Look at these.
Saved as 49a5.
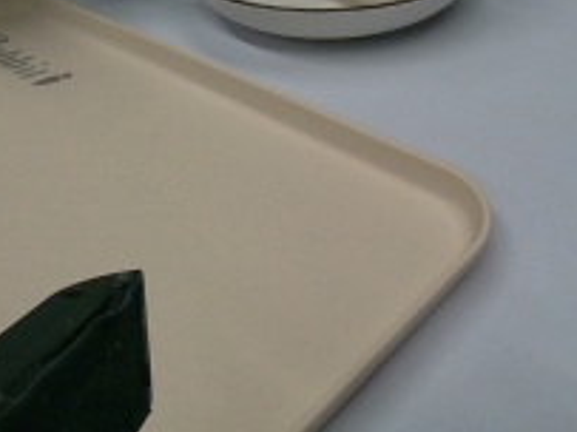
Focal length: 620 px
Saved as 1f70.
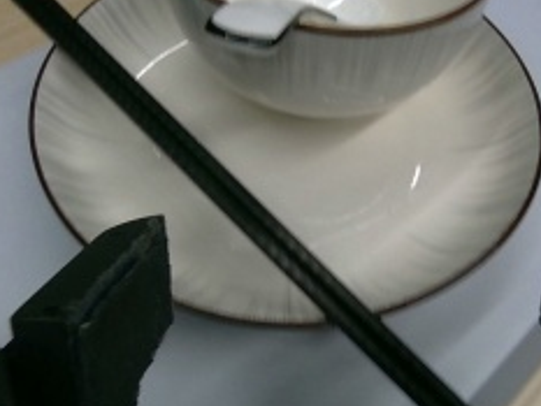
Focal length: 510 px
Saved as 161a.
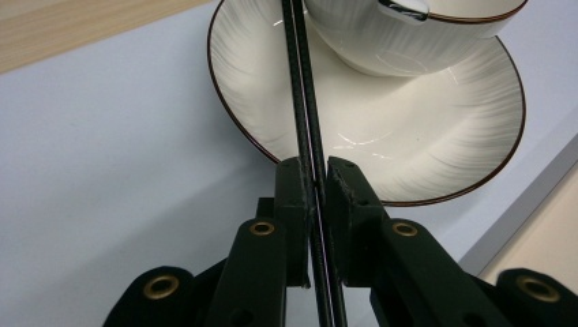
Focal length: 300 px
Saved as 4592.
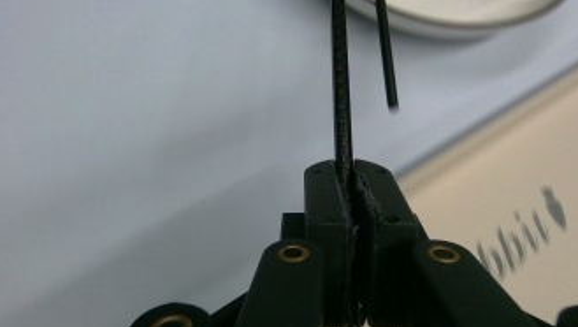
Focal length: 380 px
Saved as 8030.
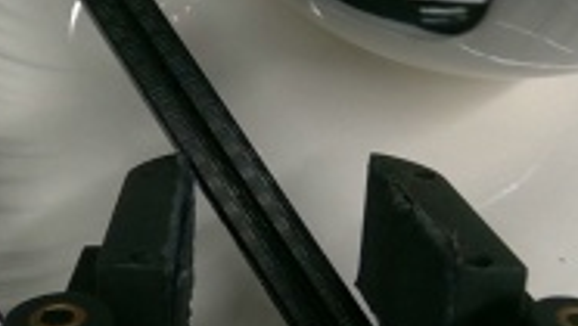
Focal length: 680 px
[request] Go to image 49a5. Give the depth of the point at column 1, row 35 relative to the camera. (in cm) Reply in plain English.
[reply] Measured from the camera, the point at column 1, row 35 is 39.7 centimetres away.
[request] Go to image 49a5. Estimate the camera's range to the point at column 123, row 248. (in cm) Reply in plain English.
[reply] Measured from the camera, the point at column 123, row 248 is 24.4 centimetres away.
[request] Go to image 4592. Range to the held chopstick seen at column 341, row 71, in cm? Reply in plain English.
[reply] The held chopstick seen at column 341, row 71 lies at roughly 10.6 centimetres from the camera.
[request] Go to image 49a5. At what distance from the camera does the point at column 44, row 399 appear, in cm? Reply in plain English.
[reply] The depth at the point at column 44, row 399 is 6.7 centimetres.
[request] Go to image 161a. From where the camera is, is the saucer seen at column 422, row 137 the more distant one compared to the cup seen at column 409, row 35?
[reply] Yep.
